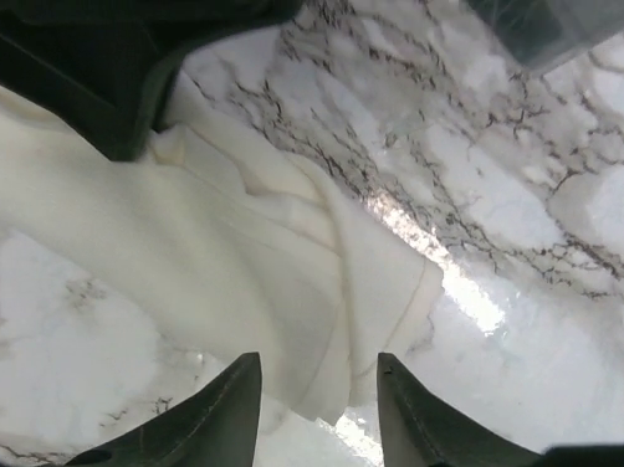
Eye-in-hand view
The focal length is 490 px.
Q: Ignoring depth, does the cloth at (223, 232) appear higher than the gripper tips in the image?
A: yes
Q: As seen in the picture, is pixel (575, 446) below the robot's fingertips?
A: yes
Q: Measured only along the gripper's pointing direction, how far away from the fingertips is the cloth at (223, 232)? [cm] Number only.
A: 6.1
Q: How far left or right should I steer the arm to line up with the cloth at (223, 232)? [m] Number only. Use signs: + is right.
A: -0.038
